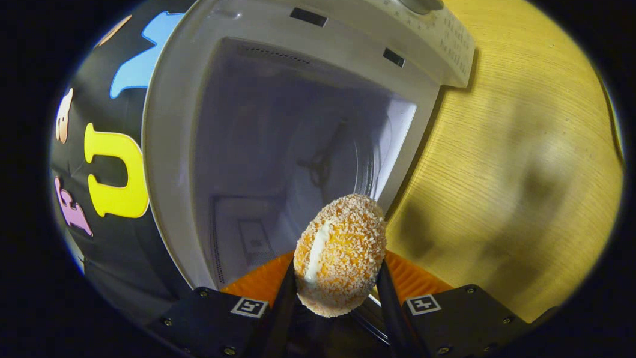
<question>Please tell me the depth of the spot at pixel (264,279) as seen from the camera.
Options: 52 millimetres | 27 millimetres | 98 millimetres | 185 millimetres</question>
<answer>98 millimetres</answer>
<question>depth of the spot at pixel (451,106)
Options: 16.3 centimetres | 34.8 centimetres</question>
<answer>16.3 centimetres</answer>
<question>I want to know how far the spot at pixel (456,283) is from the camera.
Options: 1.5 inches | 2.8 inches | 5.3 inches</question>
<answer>5.3 inches</answer>
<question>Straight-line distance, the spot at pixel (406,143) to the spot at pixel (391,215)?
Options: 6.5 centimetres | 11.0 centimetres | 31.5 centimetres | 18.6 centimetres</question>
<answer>11.0 centimetres</answer>
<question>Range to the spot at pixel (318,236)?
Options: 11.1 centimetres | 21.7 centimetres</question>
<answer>11.1 centimetres</answer>
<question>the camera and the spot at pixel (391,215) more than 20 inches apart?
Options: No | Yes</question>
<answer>No</answer>
